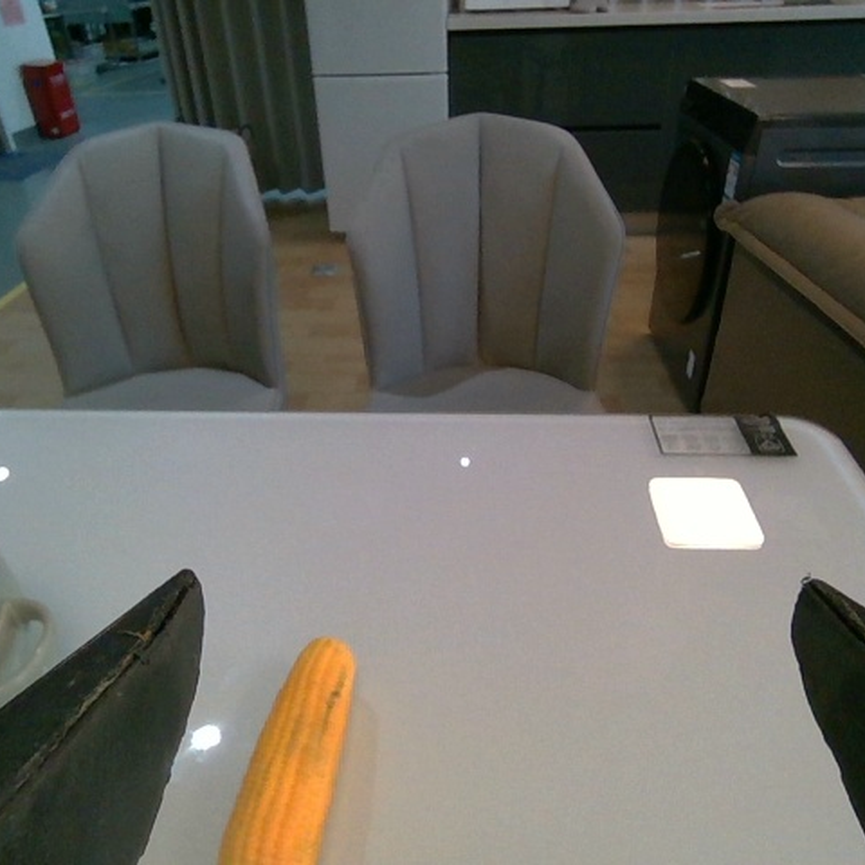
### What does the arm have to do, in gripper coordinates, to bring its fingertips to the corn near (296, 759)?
0.084 m to the left, 0.268 m down and 0.168 m forward

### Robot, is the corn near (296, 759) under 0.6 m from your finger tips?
yes

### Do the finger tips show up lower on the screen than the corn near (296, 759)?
no

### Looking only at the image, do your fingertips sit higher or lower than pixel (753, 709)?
higher

